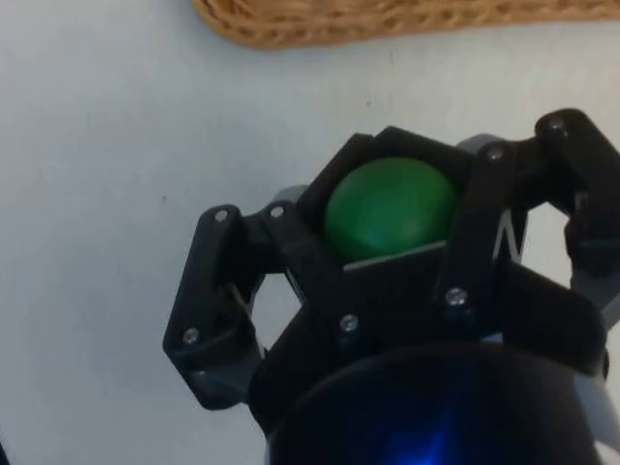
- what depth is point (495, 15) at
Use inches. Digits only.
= 13.5
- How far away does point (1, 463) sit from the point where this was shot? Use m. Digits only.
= 0.616
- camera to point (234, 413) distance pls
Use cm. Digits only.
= 56.5
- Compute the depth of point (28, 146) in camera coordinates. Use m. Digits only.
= 0.460
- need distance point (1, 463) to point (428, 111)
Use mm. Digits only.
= 459
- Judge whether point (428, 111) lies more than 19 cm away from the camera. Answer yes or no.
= yes
